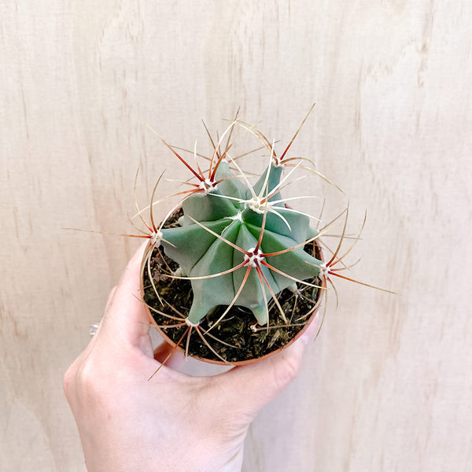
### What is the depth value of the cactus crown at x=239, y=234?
Around 28.1 centimetres

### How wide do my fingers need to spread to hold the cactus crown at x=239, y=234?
Around 7.9 centimetres

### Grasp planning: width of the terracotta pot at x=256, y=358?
Around 7.7 centimetres

